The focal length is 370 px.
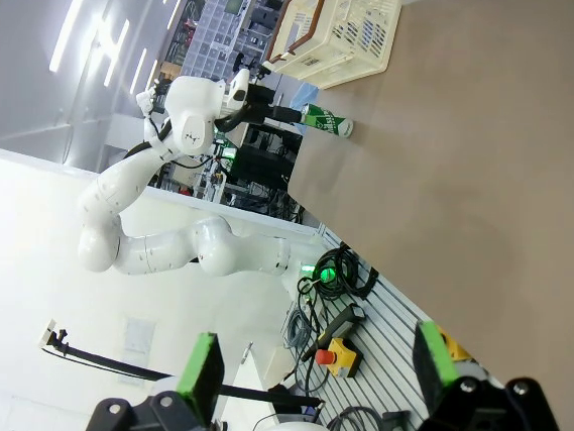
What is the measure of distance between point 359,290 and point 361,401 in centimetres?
27.0

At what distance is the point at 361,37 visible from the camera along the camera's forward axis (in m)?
0.796

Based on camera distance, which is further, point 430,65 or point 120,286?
point 120,286

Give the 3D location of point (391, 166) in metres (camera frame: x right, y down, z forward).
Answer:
(0.229, -0.108, 0.773)

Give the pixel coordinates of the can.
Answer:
(325, 123)

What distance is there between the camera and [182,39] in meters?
4.593

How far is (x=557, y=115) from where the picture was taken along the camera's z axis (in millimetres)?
374

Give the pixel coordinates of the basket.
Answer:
(345, 19)

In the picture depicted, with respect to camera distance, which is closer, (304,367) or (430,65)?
(430,65)

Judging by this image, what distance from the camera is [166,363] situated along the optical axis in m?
1.392

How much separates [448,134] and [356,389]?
609 millimetres

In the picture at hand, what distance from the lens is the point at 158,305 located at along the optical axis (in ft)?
4.382

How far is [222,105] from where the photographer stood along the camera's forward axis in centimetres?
76.4

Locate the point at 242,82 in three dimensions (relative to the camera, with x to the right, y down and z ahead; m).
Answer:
(-0.095, -0.288, 0.752)

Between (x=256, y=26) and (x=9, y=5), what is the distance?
10.758ft

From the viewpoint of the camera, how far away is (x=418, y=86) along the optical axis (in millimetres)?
724

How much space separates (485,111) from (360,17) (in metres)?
0.424

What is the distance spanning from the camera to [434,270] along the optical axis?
1.872ft

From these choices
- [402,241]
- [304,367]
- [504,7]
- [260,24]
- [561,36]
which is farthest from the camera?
[260,24]
